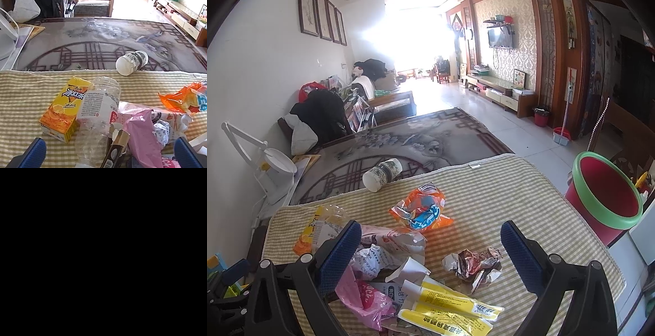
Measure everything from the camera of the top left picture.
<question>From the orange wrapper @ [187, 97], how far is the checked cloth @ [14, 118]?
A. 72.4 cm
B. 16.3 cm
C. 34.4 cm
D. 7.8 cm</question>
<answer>C.</answer>
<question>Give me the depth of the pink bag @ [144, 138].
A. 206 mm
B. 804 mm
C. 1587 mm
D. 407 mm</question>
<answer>A.</answer>
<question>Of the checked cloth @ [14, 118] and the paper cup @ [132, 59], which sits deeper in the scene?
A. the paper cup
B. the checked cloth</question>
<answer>A.</answer>
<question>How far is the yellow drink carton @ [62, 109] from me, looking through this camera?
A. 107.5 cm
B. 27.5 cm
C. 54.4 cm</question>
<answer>B.</answer>
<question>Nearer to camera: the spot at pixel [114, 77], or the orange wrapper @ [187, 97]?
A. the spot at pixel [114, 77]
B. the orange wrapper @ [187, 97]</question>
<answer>B.</answer>
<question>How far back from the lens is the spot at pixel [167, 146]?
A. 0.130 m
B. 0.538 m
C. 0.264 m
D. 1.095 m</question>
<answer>C.</answer>
